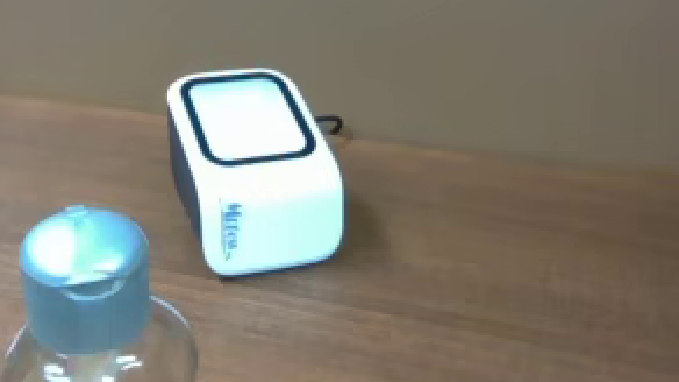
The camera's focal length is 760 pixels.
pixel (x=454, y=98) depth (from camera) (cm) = 61.9
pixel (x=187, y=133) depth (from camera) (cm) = 45.7
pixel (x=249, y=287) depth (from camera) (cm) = 44.3
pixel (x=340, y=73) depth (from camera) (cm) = 62.3
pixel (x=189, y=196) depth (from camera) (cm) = 46.6
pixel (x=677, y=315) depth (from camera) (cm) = 45.7
